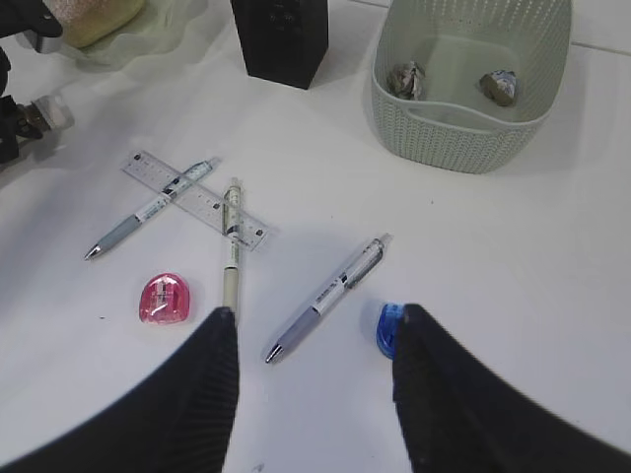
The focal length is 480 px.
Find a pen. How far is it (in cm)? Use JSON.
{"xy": [371, 255], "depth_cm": 41.5}
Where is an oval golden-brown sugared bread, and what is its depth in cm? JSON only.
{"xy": [89, 20], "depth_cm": 53.6}
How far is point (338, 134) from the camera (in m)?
0.491
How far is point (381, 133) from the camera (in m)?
0.466
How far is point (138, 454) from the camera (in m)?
0.062
